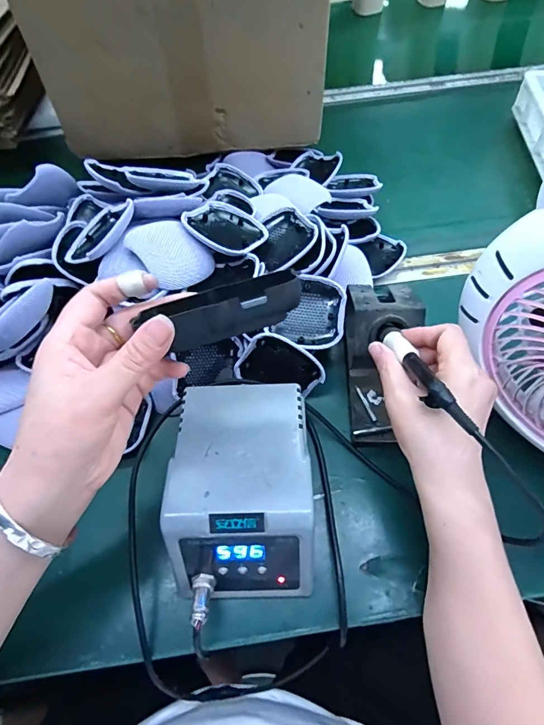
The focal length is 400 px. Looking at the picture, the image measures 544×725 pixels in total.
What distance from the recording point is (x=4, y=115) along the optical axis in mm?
630

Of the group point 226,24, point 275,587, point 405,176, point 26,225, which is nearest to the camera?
point 275,587

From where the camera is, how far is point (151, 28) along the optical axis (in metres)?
0.54

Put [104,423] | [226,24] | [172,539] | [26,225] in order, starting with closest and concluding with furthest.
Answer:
1. [104,423]
2. [172,539]
3. [26,225]
4. [226,24]

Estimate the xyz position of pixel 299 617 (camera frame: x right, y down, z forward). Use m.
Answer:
(0.024, 0.220, 0.347)

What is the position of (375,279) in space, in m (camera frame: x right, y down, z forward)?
(0.129, -0.104, 0.503)

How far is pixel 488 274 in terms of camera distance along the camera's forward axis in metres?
0.33

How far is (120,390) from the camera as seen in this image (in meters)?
0.23

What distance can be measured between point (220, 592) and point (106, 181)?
0.44 metres

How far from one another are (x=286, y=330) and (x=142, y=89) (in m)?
0.47

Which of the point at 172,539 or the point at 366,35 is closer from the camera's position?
the point at 172,539

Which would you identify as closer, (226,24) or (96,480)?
(96,480)

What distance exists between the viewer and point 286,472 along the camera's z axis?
308 mm

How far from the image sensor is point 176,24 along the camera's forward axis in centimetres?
53.0

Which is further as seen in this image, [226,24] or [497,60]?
[497,60]

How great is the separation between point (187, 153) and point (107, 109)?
13.3 cm

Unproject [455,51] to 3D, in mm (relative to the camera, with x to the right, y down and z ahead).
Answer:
(471, -799, 1029)

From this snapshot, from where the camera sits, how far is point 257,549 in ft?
1.01

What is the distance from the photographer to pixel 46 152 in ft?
2.50

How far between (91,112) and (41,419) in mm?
597

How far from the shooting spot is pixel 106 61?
57.7cm

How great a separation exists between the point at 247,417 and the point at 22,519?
171 millimetres

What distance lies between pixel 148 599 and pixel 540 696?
311mm
